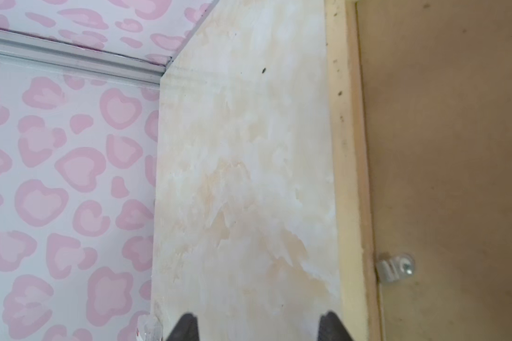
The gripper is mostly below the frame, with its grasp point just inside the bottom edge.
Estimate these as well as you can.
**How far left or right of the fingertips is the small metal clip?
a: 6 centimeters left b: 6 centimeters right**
b

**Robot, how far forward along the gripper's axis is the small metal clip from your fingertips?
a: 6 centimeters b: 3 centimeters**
b

